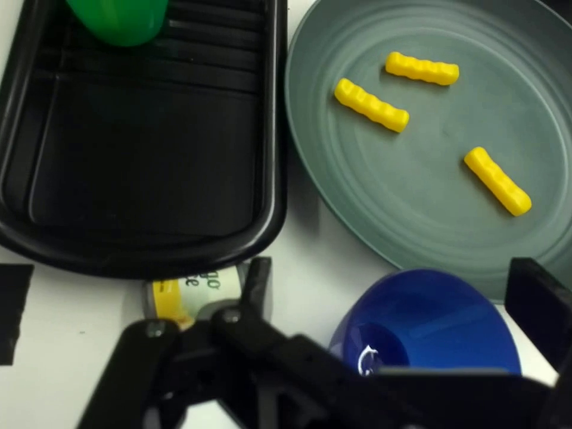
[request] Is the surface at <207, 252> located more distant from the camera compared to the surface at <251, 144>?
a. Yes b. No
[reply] b
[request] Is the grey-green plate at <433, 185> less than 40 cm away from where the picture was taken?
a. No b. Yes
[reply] b
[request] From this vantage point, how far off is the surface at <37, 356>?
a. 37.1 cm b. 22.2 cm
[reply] b
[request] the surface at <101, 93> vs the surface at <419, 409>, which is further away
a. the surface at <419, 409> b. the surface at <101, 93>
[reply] b
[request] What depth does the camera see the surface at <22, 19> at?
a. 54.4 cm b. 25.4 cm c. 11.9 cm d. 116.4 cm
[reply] b
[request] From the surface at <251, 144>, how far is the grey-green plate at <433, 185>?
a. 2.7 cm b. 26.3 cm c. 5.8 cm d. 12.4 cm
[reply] d
